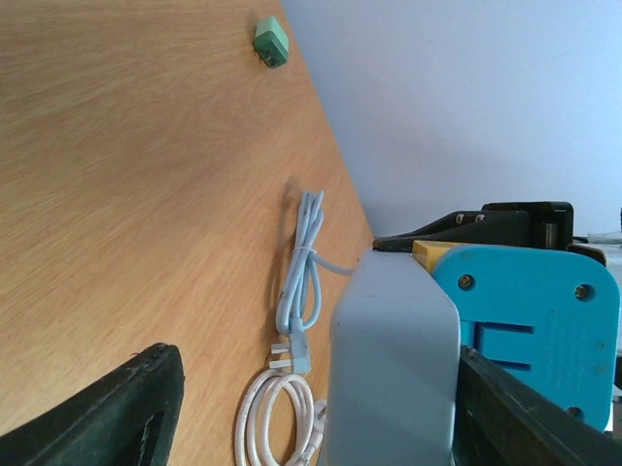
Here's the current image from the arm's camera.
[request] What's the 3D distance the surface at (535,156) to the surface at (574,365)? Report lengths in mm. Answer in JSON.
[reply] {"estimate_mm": 602}
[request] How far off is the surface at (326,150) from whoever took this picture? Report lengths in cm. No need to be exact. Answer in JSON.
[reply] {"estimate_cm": 59}
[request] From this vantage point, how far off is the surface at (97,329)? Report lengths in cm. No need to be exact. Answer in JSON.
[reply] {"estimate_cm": 22}
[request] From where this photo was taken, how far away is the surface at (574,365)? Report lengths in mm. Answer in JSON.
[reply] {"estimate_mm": 120}
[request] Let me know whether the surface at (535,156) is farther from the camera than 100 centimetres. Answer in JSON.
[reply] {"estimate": false}
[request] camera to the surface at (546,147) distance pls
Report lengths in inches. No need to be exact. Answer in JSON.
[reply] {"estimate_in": 24}
